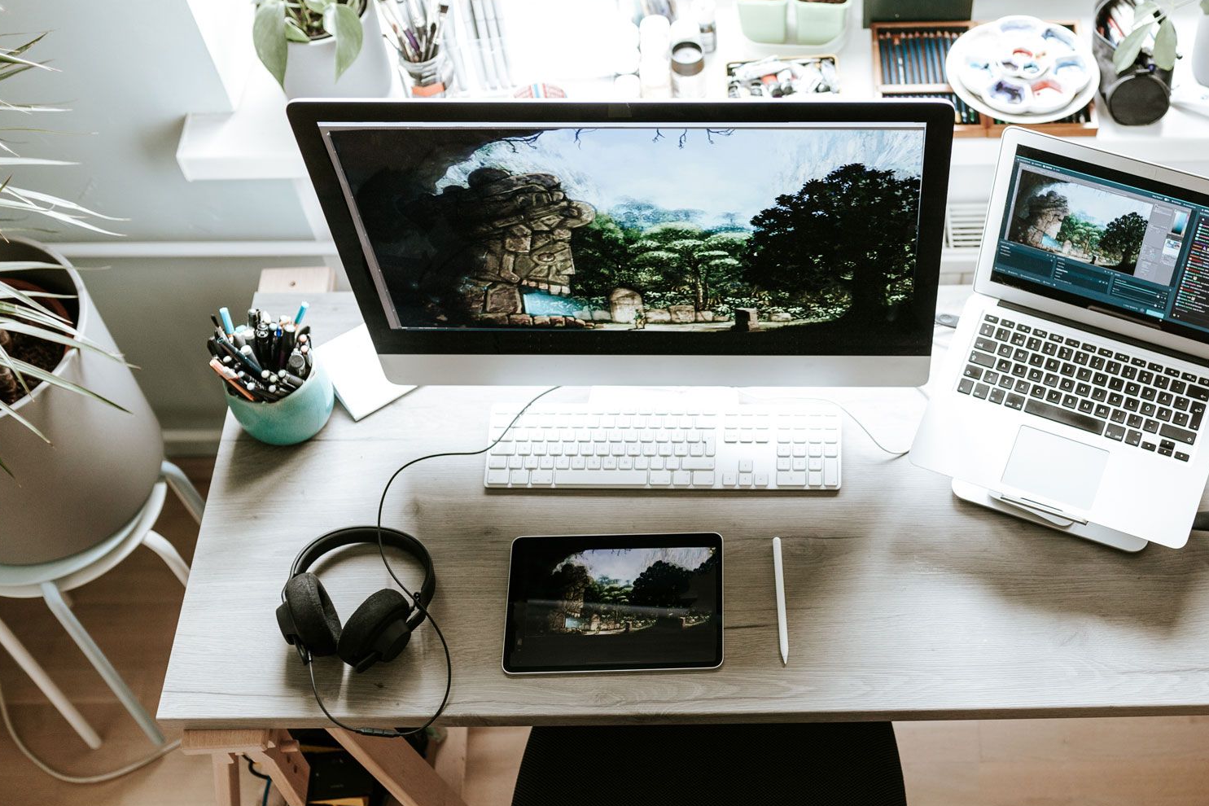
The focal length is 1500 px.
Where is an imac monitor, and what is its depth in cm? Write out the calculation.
Position in the image: (635, 238)
Edges: (327, 224), (938, 248)
Apparent span = sqrt((938 - 327)^2 + (248 - 224)^2) = 611 px
Physical span: about 63.8 cm
Depth = focal length * physical span / apparent span = 1500 * 63.8 / 611 = 156.6 cm
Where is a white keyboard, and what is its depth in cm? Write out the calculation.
Position in the image: (664, 448)
Edges: (488, 452), (840, 448)
Apparent span = sqrt((840 - 488)^2 + (452 - 448)^2) = 352 px
Physical span: about 41.2 cm
Depth = focal length * physical span / apparent span = 1500 * 41.2 / 352 = 175.6 cm
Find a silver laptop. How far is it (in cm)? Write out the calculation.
Position in the image: (1102, 339)
Edges: (1040, 519), (1158, 167)
Apparent span = sqrt((1158 - 1040)^2 + (519 - 167)^2) = 371 px
Physical span: about 41.9 cm
Depth = focal length * physical span / apparent span = 1500 * 41.9 / 371 = 169.4 cm
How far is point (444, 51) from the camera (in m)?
1.97
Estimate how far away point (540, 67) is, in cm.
203.6
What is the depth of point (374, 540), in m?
1.70
